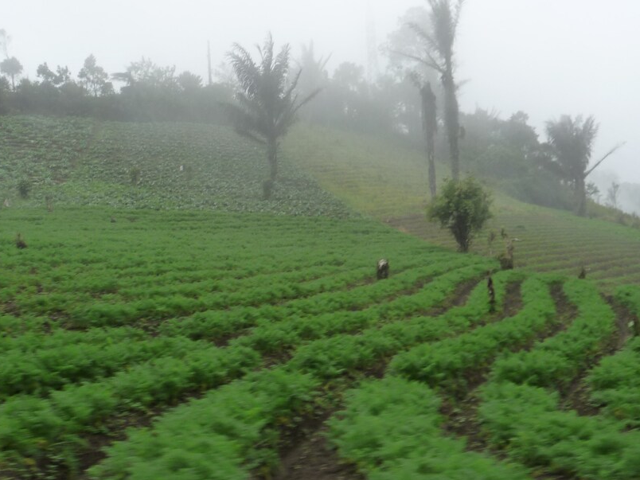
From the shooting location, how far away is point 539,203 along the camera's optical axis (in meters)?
67.9

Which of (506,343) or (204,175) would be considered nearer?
(506,343)

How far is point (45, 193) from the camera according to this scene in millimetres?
37750

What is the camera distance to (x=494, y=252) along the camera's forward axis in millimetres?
36710

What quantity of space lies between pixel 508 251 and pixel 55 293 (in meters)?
20.7

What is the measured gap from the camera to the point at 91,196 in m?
38.4

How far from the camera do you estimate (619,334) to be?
56.2ft

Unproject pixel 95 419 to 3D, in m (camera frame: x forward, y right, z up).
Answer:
(7.67, -2.80, -2.24)

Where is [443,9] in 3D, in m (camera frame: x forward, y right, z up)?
(46.33, 9.37, 17.47)

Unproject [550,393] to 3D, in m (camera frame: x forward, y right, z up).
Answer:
(9.98, 3.65, -2.43)

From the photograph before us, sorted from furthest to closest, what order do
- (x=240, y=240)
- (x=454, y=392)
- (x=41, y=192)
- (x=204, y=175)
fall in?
(x=204, y=175) → (x=41, y=192) → (x=240, y=240) → (x=454, y=392)

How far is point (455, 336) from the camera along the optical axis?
15034mm

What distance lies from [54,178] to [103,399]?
122 feet

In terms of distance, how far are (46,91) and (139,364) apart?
6011 centimetres

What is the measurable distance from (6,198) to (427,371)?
31818 mm

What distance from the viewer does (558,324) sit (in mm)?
17694

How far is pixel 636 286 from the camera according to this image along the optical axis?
87.9 ft

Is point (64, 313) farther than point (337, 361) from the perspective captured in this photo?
Yes

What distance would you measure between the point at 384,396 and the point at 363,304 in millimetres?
9577

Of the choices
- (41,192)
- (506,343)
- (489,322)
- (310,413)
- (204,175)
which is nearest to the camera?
(310,413)

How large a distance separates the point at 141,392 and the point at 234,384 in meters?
1.39

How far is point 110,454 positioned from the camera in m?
6.01

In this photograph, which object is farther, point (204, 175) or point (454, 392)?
point (204, 175)
